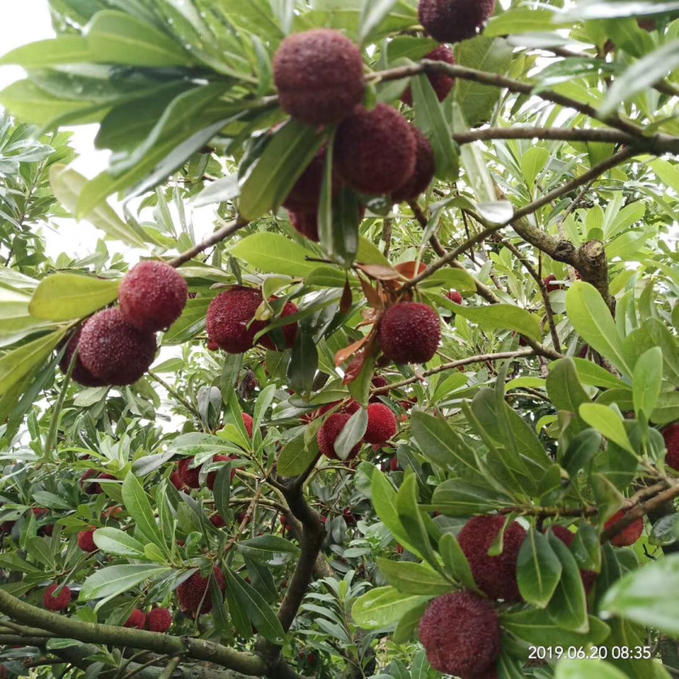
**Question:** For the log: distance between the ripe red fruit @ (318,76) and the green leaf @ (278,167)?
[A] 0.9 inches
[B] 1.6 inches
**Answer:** [B]

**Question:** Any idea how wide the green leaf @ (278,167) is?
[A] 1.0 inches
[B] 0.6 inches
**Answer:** [B]

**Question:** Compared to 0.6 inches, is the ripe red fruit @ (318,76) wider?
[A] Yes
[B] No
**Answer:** [A]

